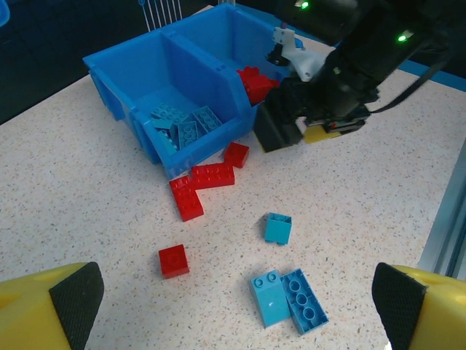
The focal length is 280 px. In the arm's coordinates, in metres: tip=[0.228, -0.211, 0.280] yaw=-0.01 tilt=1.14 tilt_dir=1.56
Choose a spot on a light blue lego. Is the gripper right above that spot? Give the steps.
Light blue lego: pixel (267, 292)
Going straight down, the gripper lands: below the image
Gap right in the image ≈ 0.033 m
Gap up in the image ≈ 0.060 m
Image right, in the arm's axes = (cos(yaw), sin(yaw)) = (cos(-0.01), sin(-0.01)) = (1.000, -0.010)
Image up, in the arm's axes = (-sin(yaw), cos(yaw)) = (0.010, 1.000)
Move = gap right × image right + gap up × image up = 0.033 × (1.000, -0.010) + 0.060 × (0.010, 1.000) = (0.034, 0.060) m
New position = tip + move = (0.228, -0.211) + (0.034, 0.060) = (0.262, -0.151) m
Distance to move = √(0.034² + 0.060²) = 0.069 m
Lined up (within 0.02 m)? 0.069 ≥ 0.02, so no
